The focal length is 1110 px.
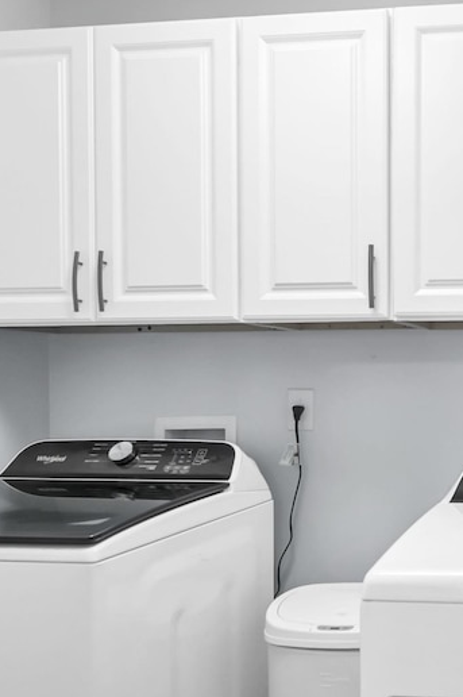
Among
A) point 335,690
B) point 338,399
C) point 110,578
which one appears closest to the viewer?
point 110,578

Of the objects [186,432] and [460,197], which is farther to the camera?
[186,432]

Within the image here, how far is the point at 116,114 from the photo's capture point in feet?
9.09

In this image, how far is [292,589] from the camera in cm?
295

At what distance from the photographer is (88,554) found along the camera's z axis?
75.4 inches

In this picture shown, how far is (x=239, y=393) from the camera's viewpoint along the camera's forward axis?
3.13 metres

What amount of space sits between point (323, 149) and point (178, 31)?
0.45m

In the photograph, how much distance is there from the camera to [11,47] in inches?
111

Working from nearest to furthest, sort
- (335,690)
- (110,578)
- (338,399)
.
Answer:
(110,578) → (335,690) → (338,399)

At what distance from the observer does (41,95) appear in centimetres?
281

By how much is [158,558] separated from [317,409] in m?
1.01

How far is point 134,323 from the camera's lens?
2.76 meters

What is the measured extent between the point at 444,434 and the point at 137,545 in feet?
3.85

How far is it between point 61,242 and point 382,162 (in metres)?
0.81

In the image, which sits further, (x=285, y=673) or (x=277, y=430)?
(x=277, y=430)

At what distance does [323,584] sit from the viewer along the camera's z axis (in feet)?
9.57

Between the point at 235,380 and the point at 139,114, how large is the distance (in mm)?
789

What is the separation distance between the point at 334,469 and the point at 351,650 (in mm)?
699

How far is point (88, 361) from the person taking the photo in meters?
3.26

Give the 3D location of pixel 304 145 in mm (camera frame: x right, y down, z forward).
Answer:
(174, -480, 2671)

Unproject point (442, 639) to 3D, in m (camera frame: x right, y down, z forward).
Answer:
(0.31, 0.42, 1.57)

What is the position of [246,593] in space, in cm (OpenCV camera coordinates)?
(4, 61, 272)

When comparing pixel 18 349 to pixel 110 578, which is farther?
pixel 18 349
